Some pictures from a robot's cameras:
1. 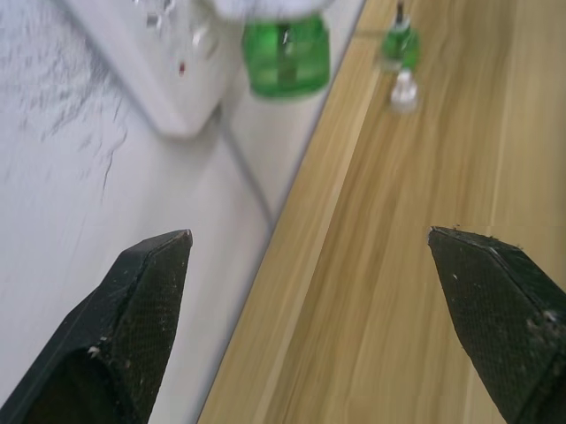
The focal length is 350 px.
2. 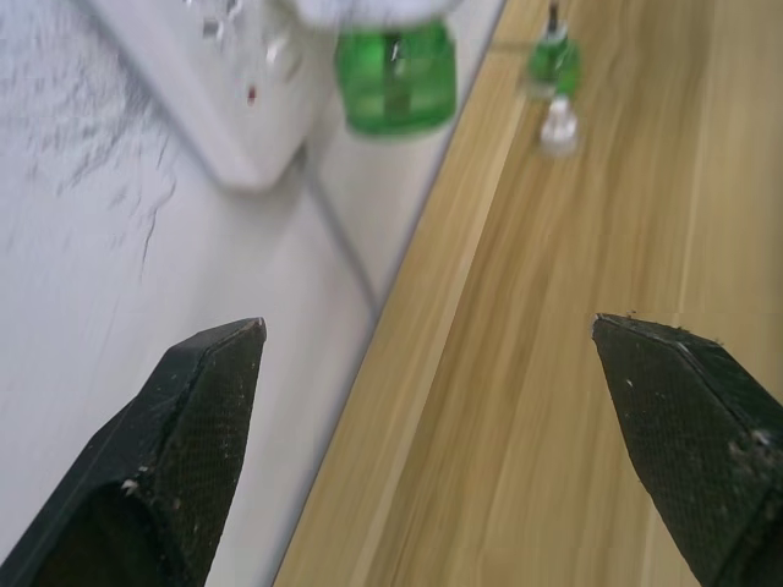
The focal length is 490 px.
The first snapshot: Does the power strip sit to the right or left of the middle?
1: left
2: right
1
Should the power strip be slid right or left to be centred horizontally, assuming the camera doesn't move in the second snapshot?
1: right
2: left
1
